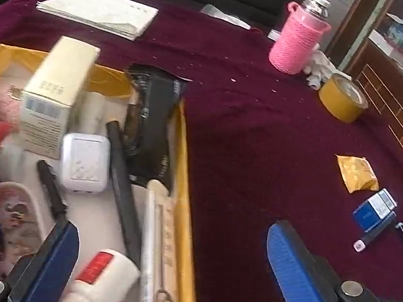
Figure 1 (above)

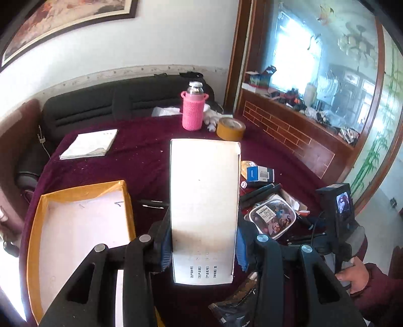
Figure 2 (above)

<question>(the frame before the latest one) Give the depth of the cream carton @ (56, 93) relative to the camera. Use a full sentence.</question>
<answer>The camera's distance to the cream carton @ (56, 93) comes out to 9.0 inches.</answer>
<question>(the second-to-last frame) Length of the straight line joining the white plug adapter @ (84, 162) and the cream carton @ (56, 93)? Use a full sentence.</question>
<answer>The segment joining the white plug adapter @ (84, 162) and the cream carton @ (56, 93) has a length of 2.4 inches.</answer>
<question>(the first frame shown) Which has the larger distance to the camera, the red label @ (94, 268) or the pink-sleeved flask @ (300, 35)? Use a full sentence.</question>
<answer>Of the red label @ (94, 268) and the pink-sleeved flask @ (300, 35), the one sitting further away is the pink-sleeved flask.</answer>
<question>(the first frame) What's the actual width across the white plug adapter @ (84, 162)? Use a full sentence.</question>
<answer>The real-world width of the white plug adapter @ (84, 162) is close to 1.6 inches.</answer>
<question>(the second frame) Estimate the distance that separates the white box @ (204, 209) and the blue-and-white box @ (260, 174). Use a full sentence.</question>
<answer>Between the white box @ (204, 209) and the blue-and-white box @ (260, 174), the distance is 10.9 inches.</answer>
